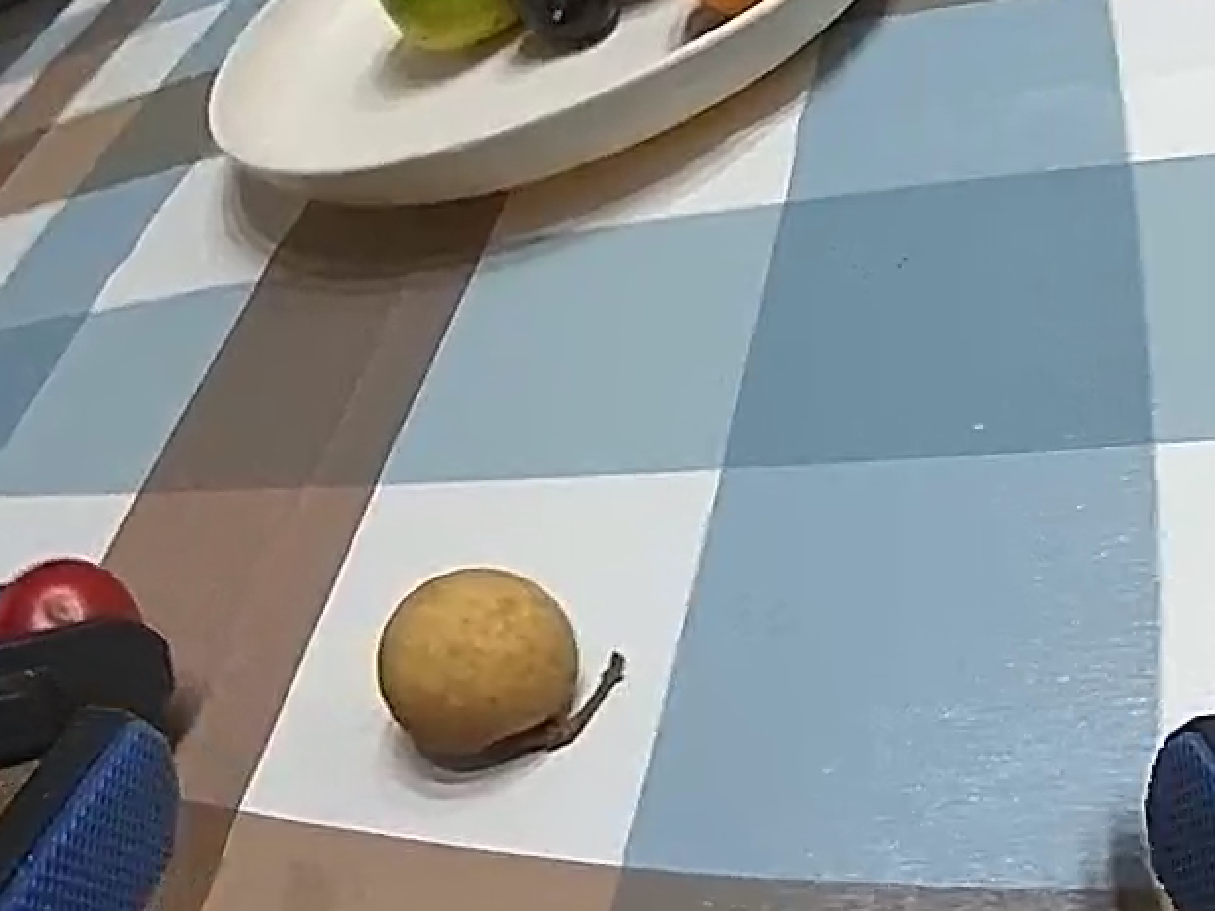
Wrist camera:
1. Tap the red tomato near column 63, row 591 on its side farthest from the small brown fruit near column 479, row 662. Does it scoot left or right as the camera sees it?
right
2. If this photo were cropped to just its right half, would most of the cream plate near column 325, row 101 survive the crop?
no
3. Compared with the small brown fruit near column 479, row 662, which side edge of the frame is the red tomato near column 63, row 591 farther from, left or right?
right
